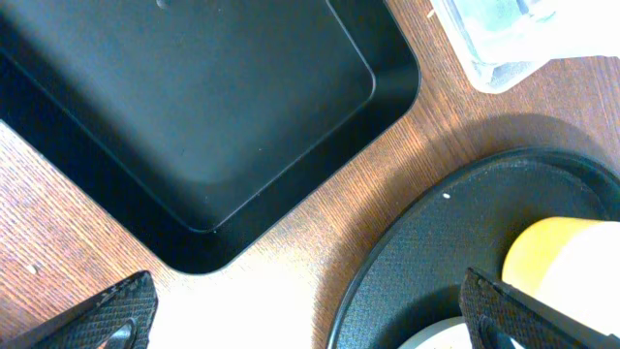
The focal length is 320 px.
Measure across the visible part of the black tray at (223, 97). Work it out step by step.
Actual size: about 18.8 cm
Edge pixels: (22, 136), (377, 136)
Size in the image = 377 - 22 = 355 px
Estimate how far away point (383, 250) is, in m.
0.252
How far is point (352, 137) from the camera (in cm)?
21.5
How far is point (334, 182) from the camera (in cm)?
23.9
